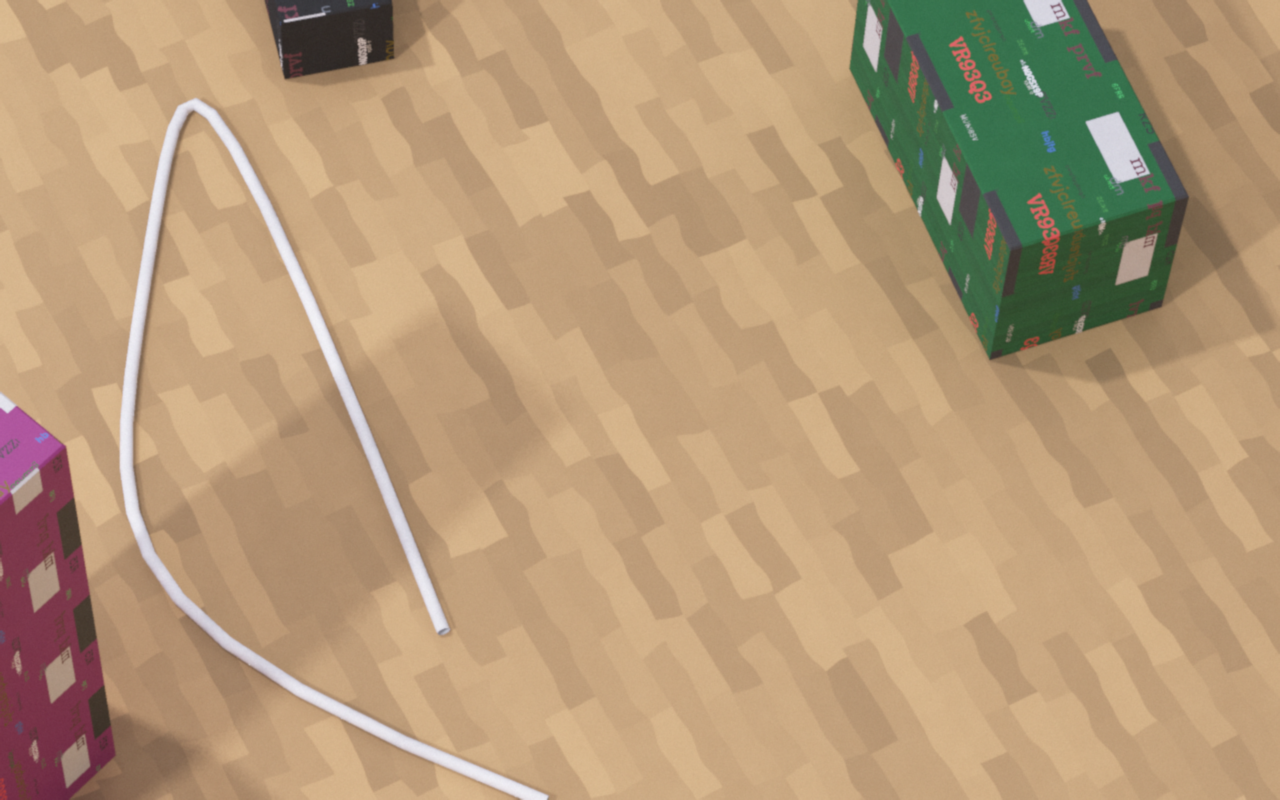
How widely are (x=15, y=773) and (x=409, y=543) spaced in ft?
0.577

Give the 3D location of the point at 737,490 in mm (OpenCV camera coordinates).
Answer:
(35, 32, 1578)

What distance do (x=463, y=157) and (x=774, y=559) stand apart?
0.203 meters

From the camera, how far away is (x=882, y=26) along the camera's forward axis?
161.5 cm

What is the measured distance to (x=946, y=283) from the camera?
1626 mm

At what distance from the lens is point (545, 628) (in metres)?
1.548

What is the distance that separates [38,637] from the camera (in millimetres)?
1405

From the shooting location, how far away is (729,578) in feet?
5.118

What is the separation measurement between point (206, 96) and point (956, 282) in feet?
0.951

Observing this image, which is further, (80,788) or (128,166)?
(128,166)

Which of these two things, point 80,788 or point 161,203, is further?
point 161,203

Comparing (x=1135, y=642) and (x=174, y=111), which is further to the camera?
(x=174, y=111)

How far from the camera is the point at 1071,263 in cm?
157.0

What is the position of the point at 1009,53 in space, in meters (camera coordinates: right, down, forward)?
(0.133, -0.124, 1.588)

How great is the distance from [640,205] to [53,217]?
0.710 feet

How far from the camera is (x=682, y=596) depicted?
155.6 cm

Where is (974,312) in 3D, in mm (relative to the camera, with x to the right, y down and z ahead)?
(122, -32, 1609)

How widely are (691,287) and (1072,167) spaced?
15.2cm

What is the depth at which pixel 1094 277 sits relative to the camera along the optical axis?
1.585m

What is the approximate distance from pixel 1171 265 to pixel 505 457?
25.0 centimetres

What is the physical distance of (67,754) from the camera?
1482mm
